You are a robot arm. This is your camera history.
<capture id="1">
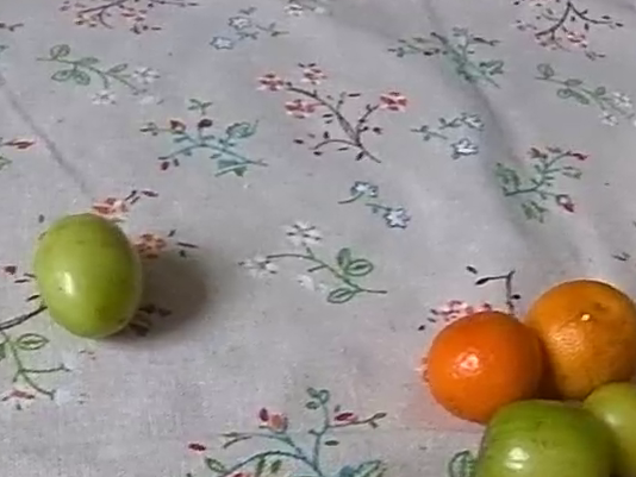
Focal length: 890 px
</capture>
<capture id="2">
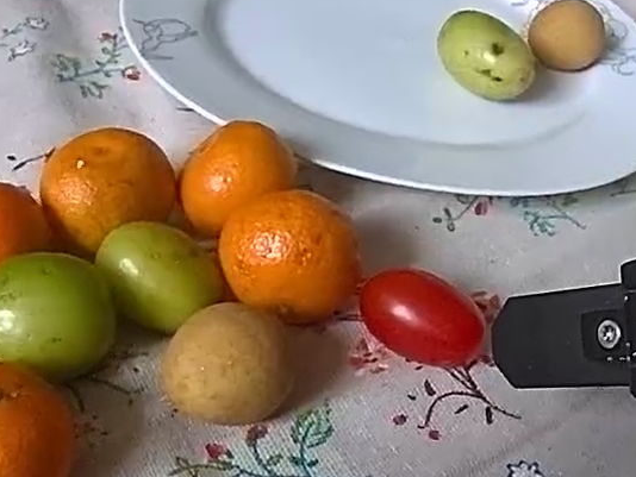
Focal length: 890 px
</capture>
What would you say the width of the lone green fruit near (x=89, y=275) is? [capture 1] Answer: 2.7 centimetres
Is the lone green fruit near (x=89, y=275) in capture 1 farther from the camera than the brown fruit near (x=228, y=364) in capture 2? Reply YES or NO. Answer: YES
